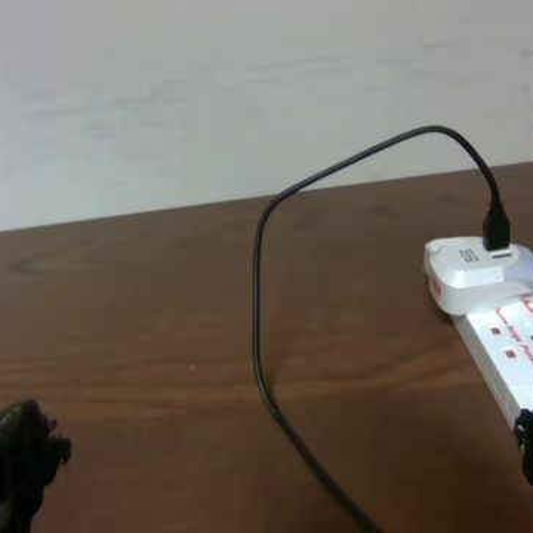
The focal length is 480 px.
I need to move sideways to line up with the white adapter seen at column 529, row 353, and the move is 15.2 centimeters to the right.
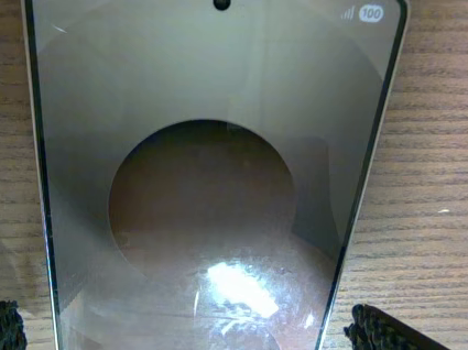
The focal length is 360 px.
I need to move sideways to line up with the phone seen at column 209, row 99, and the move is 0.5 centimeters to the right.
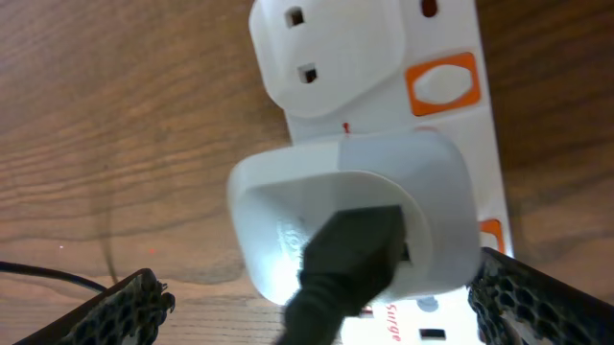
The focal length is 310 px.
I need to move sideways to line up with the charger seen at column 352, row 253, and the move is 0.8 centimeters to the right.
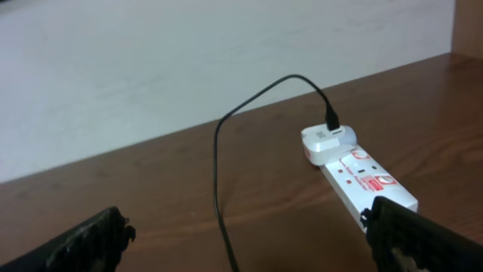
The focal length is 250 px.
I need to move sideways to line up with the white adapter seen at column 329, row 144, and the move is 11.8 centimeters to the right.
